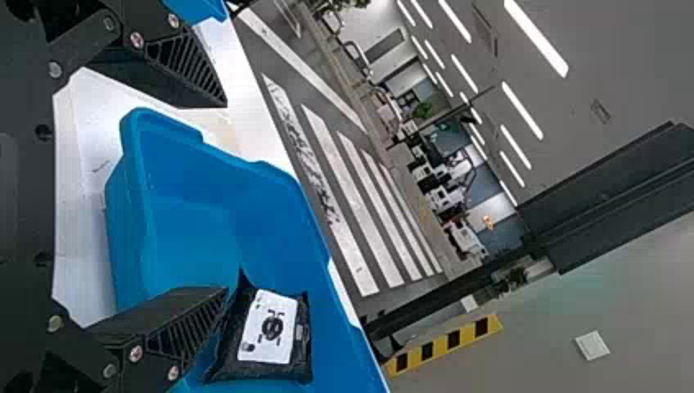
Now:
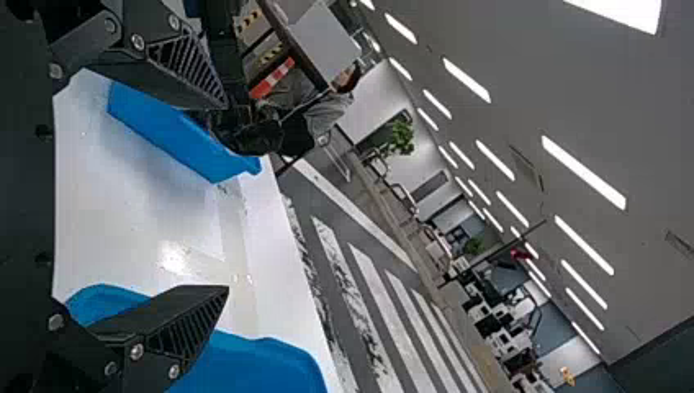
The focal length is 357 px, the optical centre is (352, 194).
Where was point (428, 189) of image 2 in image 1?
[383, 48]
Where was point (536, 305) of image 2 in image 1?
[472, 166]
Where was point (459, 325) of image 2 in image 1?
[402, 183]
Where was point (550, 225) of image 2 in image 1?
[497, 91]
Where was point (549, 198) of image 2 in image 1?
[500, 64]
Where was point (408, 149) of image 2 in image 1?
[364, 2]
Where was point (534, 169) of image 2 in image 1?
[491, 31]
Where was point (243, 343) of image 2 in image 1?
[242, 163]
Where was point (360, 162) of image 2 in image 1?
[312, 16]
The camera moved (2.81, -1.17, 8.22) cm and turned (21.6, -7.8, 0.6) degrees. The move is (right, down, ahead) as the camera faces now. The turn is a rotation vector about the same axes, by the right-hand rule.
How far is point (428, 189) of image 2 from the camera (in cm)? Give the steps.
In image 1: (383, 48)
Lens distortion: small
With the camera's turn undone = (383, 48) rotated by (-21.6, 7.8, -0.6) degrees = (428, 188)
Shift in y = 188 - 189 = -1 px, too small to triangulate
Depth: about 859.5 cm
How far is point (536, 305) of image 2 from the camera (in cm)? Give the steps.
In image 1: (472, 166)
Lens distortion: small
With the camera's turn undone = (472, 166) rotated by (-21.6, 7.8, -0.6) degrees = (537, 305)
Shift in x = 537 - 536 = 1 px, too small to triangulate
Depth: about 938.9 cm
